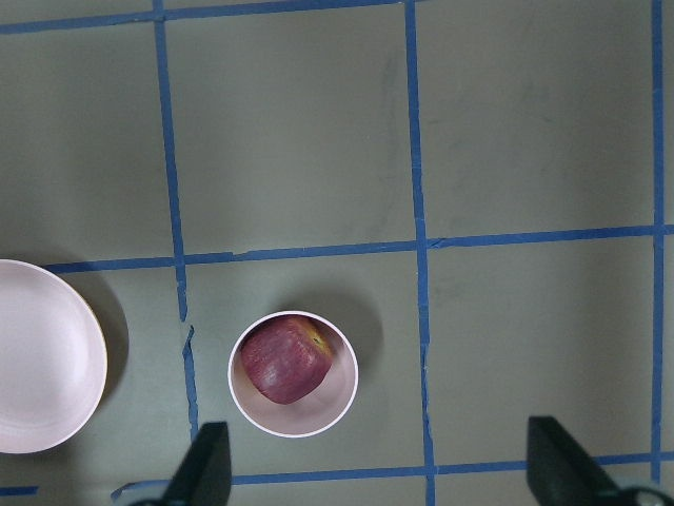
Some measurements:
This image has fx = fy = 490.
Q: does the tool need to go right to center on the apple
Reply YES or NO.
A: NO.
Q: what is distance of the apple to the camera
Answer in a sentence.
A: The photo places the apple at a depth of 46.0 centimeters.
